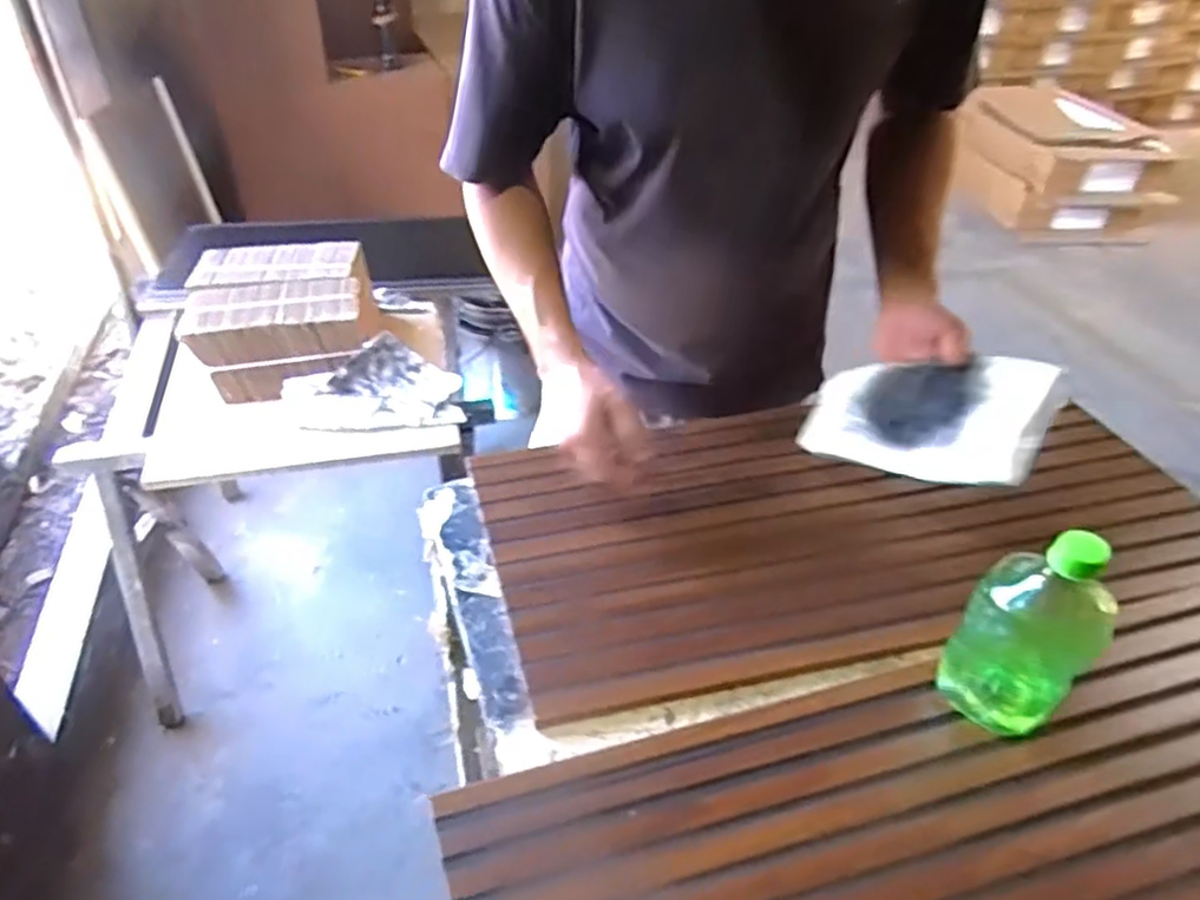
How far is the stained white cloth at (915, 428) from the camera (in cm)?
79.5
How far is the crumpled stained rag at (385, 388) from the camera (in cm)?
143.6
